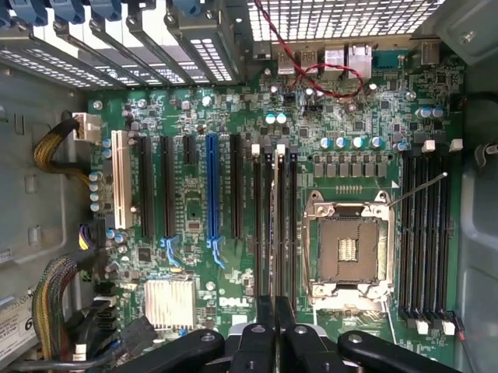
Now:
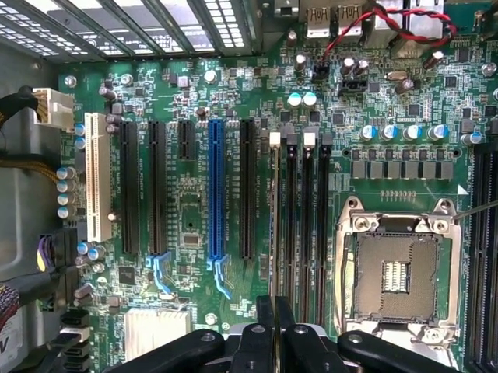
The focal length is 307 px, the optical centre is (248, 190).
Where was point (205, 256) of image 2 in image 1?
[205, 237]
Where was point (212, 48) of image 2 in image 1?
[207, 80]
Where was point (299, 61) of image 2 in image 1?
[272, 90]
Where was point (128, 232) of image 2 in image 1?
[145, 221]
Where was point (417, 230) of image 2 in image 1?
[362, 215]
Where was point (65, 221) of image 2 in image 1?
[95, 214]
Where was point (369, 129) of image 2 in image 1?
[325, 140]
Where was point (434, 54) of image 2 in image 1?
[370, 86]
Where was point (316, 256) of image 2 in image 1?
[289, 236]
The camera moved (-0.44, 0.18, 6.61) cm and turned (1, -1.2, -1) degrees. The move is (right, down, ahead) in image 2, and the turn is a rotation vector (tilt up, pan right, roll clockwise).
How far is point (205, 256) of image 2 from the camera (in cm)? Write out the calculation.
Same point in image 1: (205, 237)
Lens distortion: small
Without the rotation = (205, 237) rotated by (-1, 1.2, 1) degrees = (211, 242)
Shift in y = 242 - 256 = -14 px
Pixels from centre = 242 - 190 = 52 px
Depth = (focal length × move down - pixels from centre × move ahead) / shift = (307 × 0.18 - 52 × 6.61) / (-14) = (55.26 - 343.72) / (-14) = -288.46 / (-14) = 20.6 cm
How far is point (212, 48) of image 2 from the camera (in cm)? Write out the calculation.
Same point in image 1: (207, 80)
Lens distortion: small
Without the rotation = (207, 80) rotated by (-1, 1.2, 1) degrees = (216, 86)
Shift in y = 86 - 48 = 38 px
Pixels from centre = 86 - 190 = -104 px
Depth = (focal length × move down - pixels from centre × move ahead) / shift = (307 × 0.18 - (-104) × 6.61) / 38 = (55.26 - (-687.44)) / 38 = 742.7 / 38 = 19.5 cm
